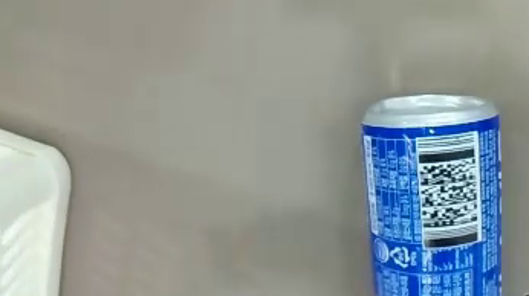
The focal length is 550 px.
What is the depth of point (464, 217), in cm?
18.7
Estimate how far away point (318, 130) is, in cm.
23.6
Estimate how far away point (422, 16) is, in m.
0.22
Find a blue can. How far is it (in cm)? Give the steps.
Pixel: (436, 264)
Edges: (371, 267), (500, 259)
Size in pixels = √((500 - 371)² + (267 - 259)²) = 129 px
Physical size ≈ 4.8 cm
Distance = focal length × physical size / size in pixels = 550 × 4.8 / 129 = 20.5 cm
